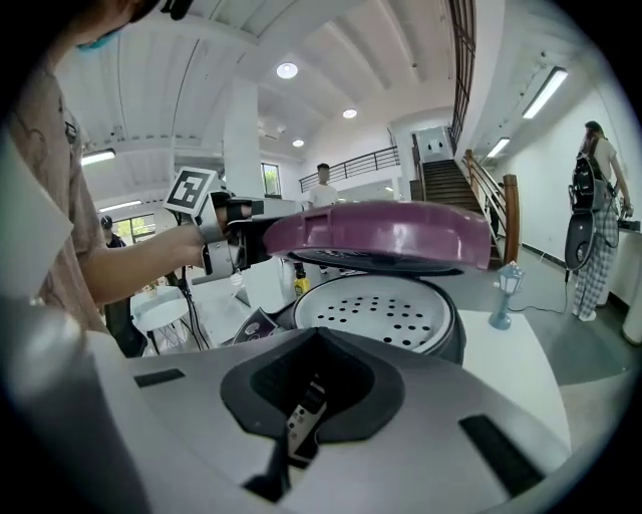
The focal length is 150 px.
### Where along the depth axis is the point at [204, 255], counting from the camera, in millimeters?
174 millimeters.

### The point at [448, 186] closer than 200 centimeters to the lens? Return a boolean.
False

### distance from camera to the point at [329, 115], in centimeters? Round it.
560 centimeters.

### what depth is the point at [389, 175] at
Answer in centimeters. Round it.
548 centimeters.

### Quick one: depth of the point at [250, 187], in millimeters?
1128 millimeters.

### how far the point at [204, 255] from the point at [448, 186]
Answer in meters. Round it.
4.88 meters.

